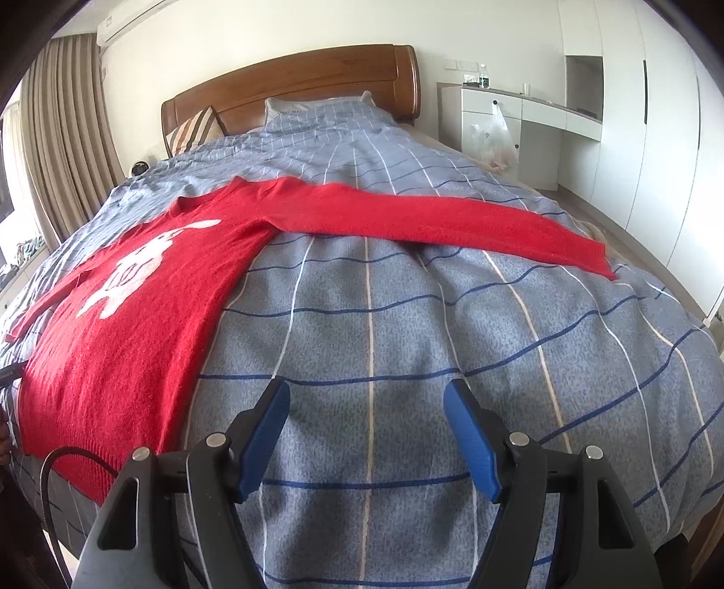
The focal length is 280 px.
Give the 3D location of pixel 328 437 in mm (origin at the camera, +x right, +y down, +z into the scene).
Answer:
(-16, 55, 112)

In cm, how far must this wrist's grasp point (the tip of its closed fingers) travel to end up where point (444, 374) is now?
3.8

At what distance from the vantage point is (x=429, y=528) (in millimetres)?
85

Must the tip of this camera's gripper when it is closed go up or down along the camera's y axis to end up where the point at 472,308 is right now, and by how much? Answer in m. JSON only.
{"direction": "up", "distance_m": 0.038}

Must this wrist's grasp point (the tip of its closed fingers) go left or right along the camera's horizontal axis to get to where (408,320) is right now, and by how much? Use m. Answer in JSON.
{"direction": "right", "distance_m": 0.024}

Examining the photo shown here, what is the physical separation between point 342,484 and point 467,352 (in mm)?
90

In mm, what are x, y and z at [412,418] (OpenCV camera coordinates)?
(21, 48, 117)

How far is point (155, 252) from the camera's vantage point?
26.7 cm

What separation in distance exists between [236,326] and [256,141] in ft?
4.05

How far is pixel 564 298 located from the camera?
13.5 cm

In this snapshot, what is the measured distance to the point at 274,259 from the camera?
0.22m

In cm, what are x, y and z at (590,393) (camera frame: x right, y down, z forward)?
(10.5, 3.9, 9.4)

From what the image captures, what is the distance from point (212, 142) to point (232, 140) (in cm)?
12.9

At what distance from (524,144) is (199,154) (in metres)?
2.27

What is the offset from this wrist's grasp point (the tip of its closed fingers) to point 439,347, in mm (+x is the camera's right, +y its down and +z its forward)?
(38, -17, 14)

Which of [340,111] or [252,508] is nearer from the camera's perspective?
[252,508]

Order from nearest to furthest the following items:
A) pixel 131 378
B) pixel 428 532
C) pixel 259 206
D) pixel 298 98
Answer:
pixel 428 532 < pixel 131 378 < pixel 259 206 < pixel 298 98

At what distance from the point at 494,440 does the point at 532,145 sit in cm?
251.1

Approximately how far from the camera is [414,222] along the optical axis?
23.7 centimetres

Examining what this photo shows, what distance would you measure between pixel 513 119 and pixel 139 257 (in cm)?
181.5

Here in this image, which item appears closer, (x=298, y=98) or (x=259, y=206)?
(x=259, y=206)

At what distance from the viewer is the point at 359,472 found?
10.1cm

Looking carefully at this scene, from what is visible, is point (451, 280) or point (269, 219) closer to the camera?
point (451, 280)

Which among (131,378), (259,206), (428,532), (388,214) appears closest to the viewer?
(428,532)

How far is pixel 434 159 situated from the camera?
1.196 ft

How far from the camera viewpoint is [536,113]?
3.727 ft

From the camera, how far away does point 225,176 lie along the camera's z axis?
0.56 metres
